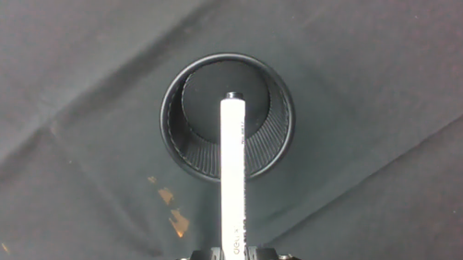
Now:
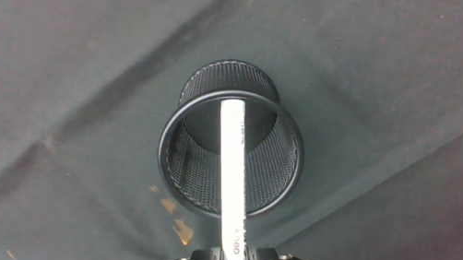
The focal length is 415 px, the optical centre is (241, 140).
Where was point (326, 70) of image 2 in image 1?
[315, 64]
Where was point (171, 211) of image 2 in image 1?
[167, 202]
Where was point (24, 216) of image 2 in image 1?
[22, 206]
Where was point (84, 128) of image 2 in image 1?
[88, 116]
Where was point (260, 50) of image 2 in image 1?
[255, 44]
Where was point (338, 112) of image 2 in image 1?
[328, 104]
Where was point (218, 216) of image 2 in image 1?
[214, 182]
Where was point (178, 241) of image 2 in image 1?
[173, 233]
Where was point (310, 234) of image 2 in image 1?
[303, 229]
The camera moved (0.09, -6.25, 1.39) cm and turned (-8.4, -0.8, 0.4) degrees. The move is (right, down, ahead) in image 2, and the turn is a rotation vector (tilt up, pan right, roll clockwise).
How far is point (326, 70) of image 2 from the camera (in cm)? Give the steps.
Match in image 1: (315, 64)
Lens distortion: small
Corrected for the turn = (315, 64) rotated by (8.4, 0.8, -0.4) degrees = (323, -2)
Parallax in y = -2 − 70 = -72 px
Pixels from centre = -2 − 140 = -142 px
Depth = (focal length × move down − pixels from centre × move ahead) ÷ parallax = (415 × (-6.25) − (-142) × 1.39) ÷ (-72) = (-2593.75 − (-197.38)) ÷ (-72) = -2396.37 ÷ (-72) = 33.3 cm
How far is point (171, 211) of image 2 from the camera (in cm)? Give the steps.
Match in image 1: (167, 202)
Lens distortion: small
Corrected for the turn = (167, 202) rotated by (8.4, 0.8, -0.4) degrees = (174, 141)
Parallax in y = 141 − 211 = -70 px
Pixels from centre = 141 − 140 = 1 px
Depth = (focal length × move down − pixels from centre × move ahead) ÷ parallax = (415 × (-6.25) − 1 × 1.39) ÷ (-70) = (-2593.75 − 1.39) ÷ (-70) = -2595.14 ÷ (-70) = 37.1 cm
